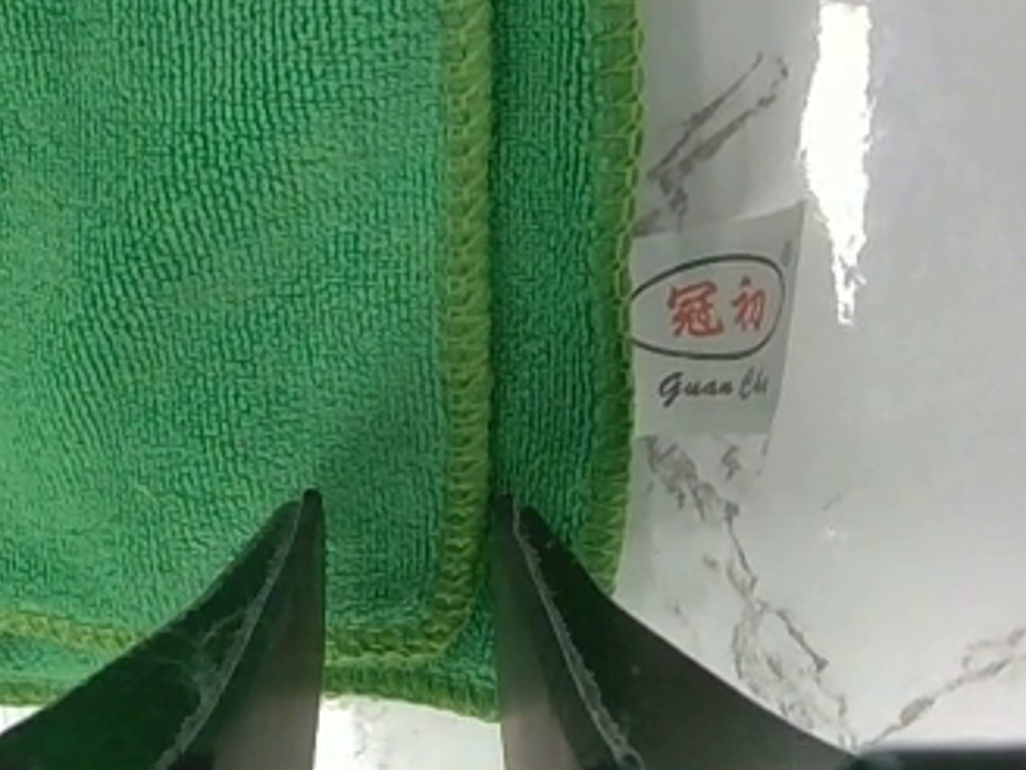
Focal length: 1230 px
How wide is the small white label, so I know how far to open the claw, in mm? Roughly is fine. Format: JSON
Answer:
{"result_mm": 18}
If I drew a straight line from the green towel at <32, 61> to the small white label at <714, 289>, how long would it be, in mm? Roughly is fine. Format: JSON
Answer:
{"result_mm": 82}
